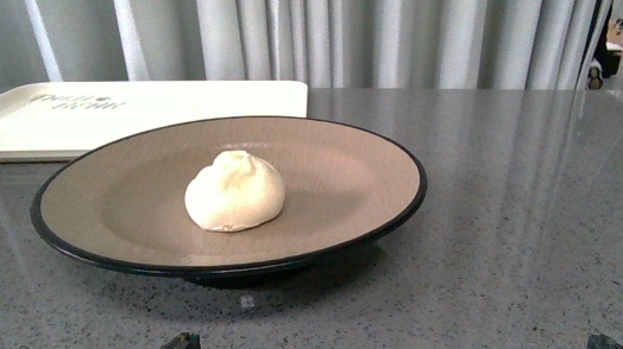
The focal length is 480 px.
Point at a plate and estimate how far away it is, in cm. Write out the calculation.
Pixel: (111, 209)
Endpoints: (35, 226), (423, 169)
Size in pixels = √((423 - 35)² + (226 - 169)²) = 392 px
True size ≈ 21.1 cm
Distance = focal length × true size / size in pixels = 480 × 21.1 / 392 = 25.8 cm
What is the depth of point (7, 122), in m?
0.517
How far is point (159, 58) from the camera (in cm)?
67.3
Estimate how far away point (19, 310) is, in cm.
24.6
